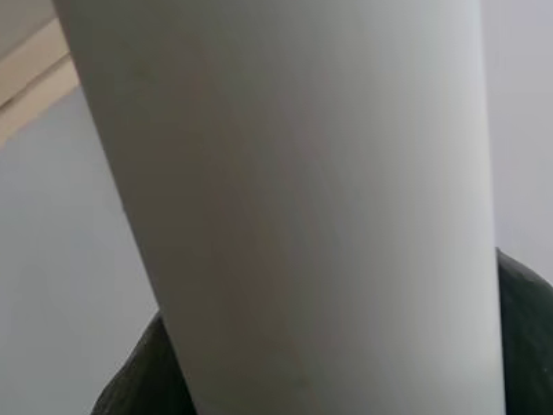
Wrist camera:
Question: Estimate the real-world distance between the spot at pixel (x=535, y=350) and the spot at pixel (x=151, y=407). Give it in inches. No need to be exact.
Answer: I'd say 2 in.

Question: Looking at this photo, what's the depth of the spot at pixel (x=453, y=177) (inches)? No need to be exact.
Answer: The camera is 2 in from the spot at pixel (x=453, y=177).

Question: how far away is the spot at pixel (x=280, y=39) from the camera in this shot
Give it in inches. No need to be exact.
Answer: I'd say 2 in.

Question: From the camera's point of view, is the spot at pixel (x=535, y=350) more than 6.2 in away? Answer yes or no.
Answer: no

